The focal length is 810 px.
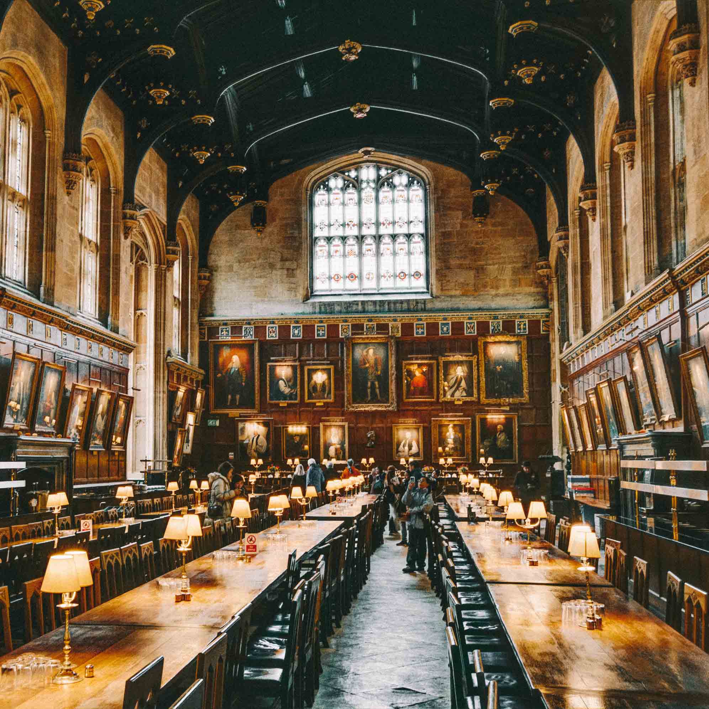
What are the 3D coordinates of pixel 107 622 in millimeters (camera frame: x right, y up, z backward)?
(-1403, -1524, -4621)

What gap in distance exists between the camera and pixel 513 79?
1709 centimetres

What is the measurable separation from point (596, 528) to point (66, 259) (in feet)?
34.8

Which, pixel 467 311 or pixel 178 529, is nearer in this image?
pixel 178 529

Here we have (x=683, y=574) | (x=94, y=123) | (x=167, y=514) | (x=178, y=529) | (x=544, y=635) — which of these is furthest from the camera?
(x=94, y=123)

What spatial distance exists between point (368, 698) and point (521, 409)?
18.8 m

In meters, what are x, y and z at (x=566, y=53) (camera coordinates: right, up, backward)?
(4.31, 6.11, -16.52)

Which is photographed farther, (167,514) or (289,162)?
(289,162)

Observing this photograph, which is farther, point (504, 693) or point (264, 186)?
point (264, 186)

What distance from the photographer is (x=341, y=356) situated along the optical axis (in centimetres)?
2492

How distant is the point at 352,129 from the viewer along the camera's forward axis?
2484 cm

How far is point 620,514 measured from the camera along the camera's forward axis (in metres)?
11.9

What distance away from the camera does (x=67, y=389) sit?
15.3 meters

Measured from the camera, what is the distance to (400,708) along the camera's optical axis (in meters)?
5.75

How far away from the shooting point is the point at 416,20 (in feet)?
60.2

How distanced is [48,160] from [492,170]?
12.5 meters

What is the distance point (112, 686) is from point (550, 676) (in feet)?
6.26

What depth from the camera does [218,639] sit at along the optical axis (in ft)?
11.2

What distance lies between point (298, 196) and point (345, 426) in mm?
7402

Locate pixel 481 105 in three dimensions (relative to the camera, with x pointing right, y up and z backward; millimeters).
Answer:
(3344, 6549, -21359)

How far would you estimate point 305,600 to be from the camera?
214 inches

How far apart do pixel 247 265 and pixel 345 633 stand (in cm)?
1854

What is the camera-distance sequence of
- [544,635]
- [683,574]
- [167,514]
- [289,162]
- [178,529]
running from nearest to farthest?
[544,635] → [178,529] → [683,574] → [167,514] → [289,162]
